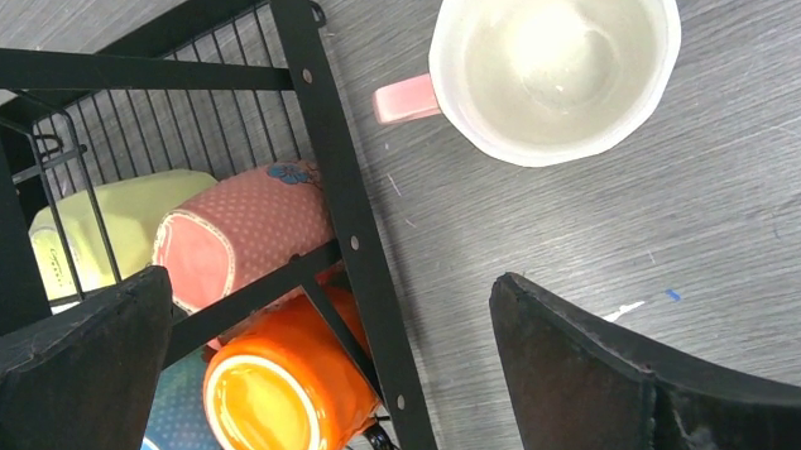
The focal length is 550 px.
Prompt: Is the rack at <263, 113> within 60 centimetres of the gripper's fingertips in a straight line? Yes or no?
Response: yes

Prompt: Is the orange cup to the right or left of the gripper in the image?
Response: left

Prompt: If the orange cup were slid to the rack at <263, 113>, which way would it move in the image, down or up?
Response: up

